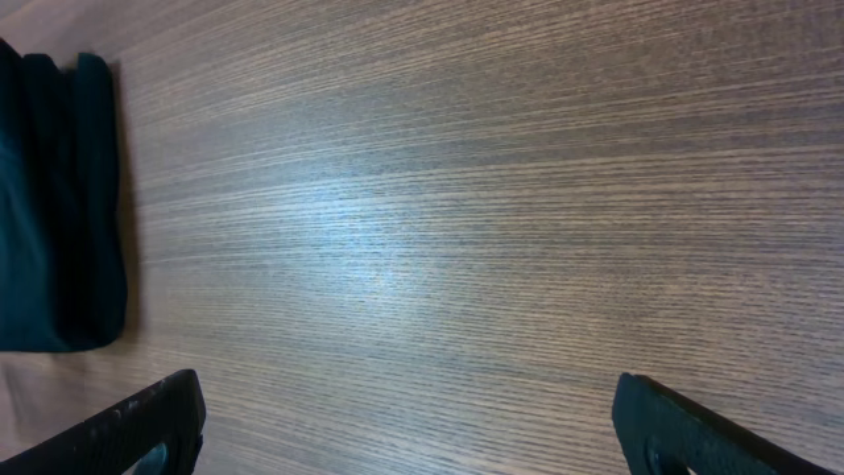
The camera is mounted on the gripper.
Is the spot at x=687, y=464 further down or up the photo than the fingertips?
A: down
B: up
A

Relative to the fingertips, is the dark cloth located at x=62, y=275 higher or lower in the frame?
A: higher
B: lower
A

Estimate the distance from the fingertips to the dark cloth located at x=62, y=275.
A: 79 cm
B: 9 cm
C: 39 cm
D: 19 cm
C

